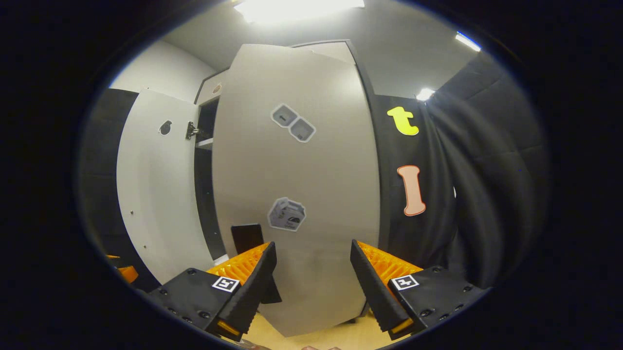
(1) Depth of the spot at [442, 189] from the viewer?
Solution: Depth: 70cm.
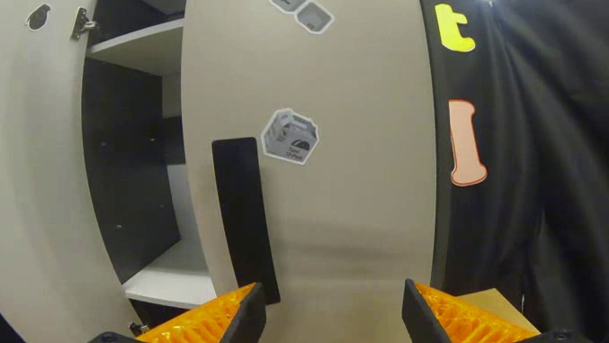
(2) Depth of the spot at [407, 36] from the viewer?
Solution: Depth: 26cm.
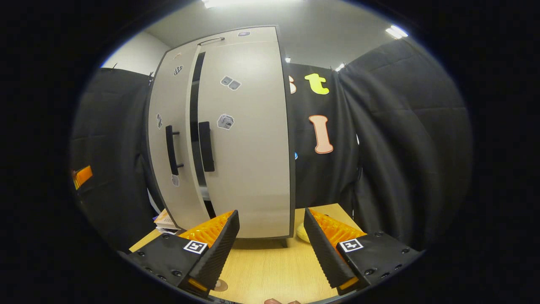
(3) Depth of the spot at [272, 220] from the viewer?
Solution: Depth: 40cm.
